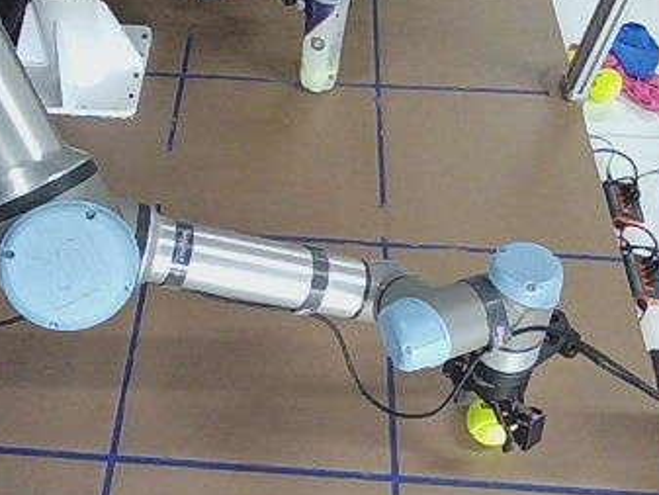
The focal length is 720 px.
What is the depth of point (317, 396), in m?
1.080
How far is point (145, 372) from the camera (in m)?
1.101
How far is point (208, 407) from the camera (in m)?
1.068
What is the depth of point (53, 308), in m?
0.613
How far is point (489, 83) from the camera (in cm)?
147.4
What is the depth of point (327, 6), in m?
1.302
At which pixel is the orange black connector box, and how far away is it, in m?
(622, 194), 1.379 m
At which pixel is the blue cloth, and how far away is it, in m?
(634, 45), 1.683 m
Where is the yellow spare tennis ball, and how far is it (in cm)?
(609, 87), 154.8 cm
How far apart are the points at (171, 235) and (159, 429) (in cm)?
38.2
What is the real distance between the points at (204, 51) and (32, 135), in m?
0.982
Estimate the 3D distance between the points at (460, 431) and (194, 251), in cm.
51.4
